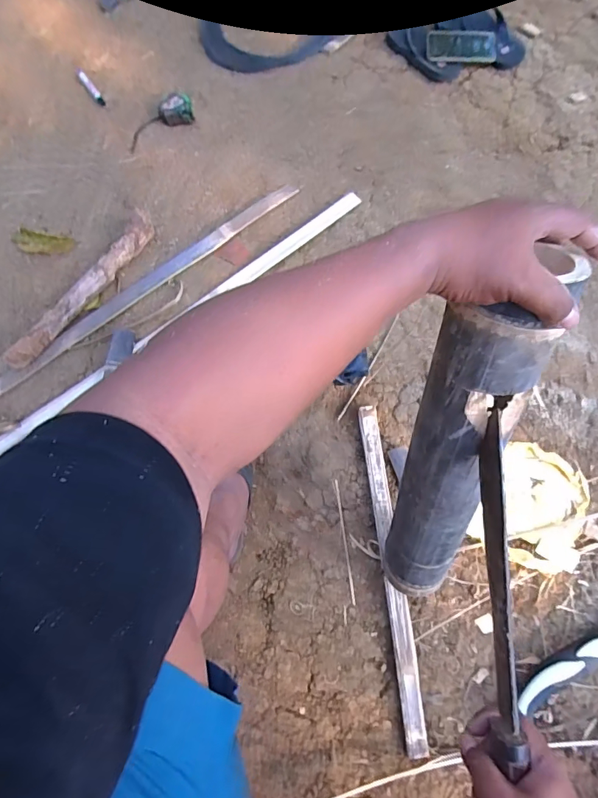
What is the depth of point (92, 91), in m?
1.05
